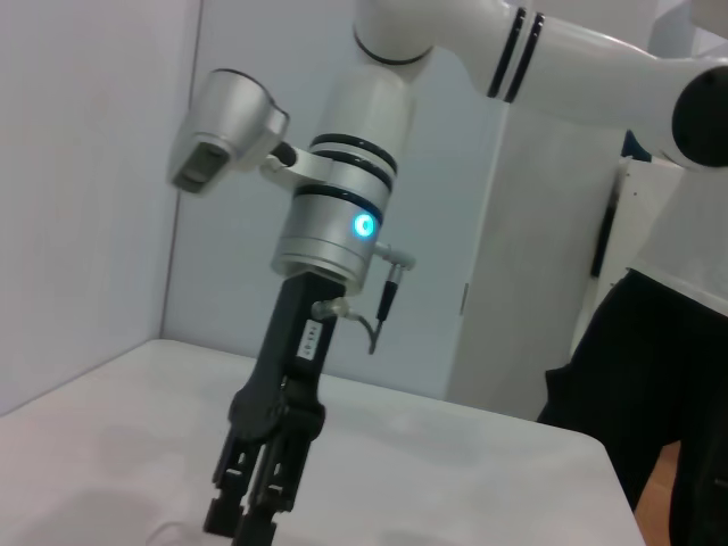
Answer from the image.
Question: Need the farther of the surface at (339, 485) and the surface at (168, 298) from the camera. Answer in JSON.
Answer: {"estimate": "surface at (168, 298)"}

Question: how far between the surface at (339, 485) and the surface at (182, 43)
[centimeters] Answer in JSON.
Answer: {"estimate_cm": 51.0}

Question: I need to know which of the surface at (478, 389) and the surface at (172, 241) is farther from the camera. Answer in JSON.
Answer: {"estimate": "surface at (478, 389)"}

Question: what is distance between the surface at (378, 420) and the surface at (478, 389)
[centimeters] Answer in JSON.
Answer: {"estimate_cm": 113.1}

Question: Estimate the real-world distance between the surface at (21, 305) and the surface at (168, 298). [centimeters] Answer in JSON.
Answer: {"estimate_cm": 28.7}

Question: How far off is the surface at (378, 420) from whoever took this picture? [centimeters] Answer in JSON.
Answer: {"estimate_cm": 78.5}

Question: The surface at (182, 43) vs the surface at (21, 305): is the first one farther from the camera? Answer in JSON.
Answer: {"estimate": true}

